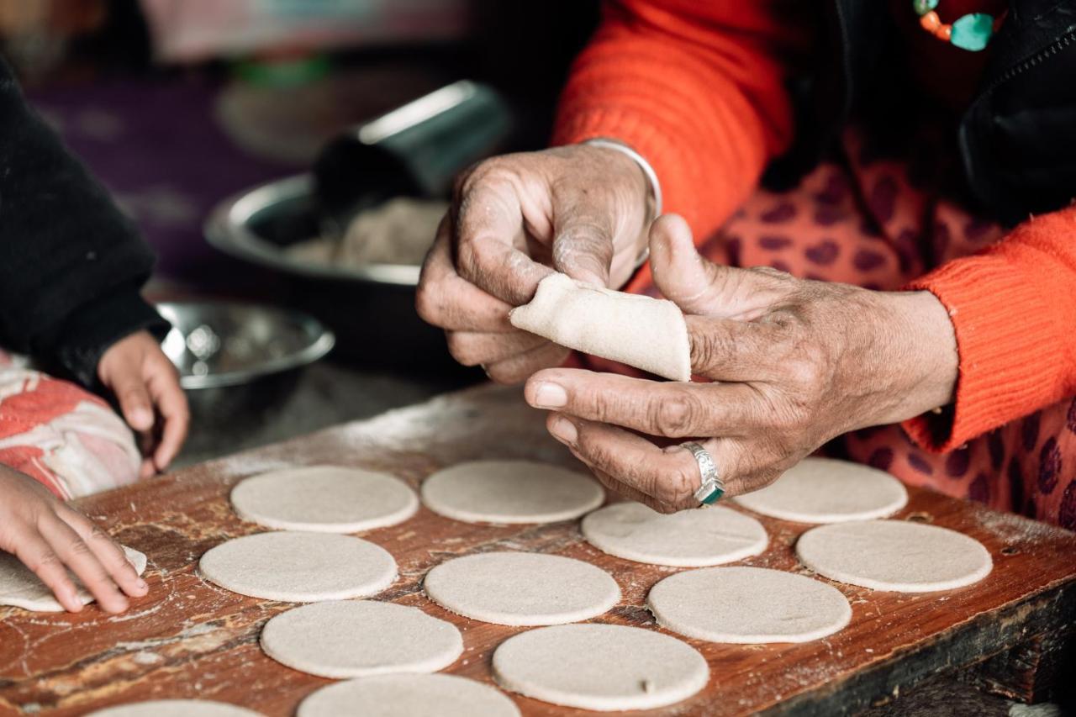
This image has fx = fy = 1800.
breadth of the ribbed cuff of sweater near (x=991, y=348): 3.5 inches
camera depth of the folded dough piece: 31.9 inches
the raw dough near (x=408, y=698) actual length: 3.5 inches
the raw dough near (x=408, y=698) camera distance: 29.9 inches
